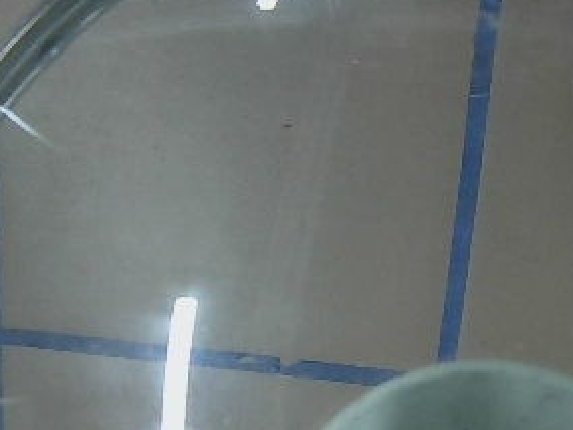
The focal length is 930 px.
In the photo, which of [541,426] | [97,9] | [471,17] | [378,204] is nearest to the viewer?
[541,426]

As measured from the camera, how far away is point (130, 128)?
1.554ft

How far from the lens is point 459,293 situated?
1.560ft

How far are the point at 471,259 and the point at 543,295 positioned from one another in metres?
0.042

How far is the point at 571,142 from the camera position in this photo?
1.462 ft

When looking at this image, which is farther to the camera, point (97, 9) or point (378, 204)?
point (378, 204)

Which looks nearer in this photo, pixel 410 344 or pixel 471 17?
pixel 471 17

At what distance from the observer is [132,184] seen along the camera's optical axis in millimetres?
478

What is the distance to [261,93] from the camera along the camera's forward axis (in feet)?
1.519

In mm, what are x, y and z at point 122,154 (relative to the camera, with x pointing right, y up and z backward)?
(-80, 30, -477)

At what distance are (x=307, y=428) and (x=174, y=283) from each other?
0.337ft

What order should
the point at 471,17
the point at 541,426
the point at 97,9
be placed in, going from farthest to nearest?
the point at 471,17 > the point at 97,9 > the point at 541,426

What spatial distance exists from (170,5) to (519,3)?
0.166m

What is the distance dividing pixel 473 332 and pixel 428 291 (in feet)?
0.106

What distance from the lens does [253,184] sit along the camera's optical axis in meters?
0.474

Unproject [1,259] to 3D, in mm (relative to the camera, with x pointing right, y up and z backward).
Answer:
(-143, -23, -498)

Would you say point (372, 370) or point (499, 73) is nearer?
point (499, 73)

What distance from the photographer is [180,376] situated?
49.0 cm

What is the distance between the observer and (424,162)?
1.514 feet

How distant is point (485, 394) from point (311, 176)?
0.314m

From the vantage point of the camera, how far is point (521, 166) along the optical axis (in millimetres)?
453

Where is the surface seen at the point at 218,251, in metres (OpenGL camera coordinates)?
(-0.034, -0.019, -0.482)
